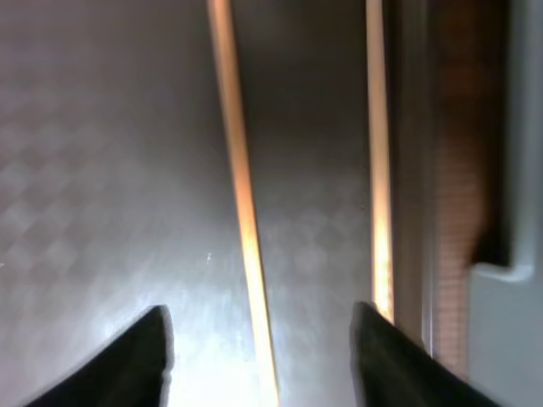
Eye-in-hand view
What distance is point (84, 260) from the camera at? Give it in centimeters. 16.2
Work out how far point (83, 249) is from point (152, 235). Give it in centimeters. 3.2
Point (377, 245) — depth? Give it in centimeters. 17.3
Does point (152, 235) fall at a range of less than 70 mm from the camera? no
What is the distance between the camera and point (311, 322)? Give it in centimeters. 17.5
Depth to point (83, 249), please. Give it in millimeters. 162
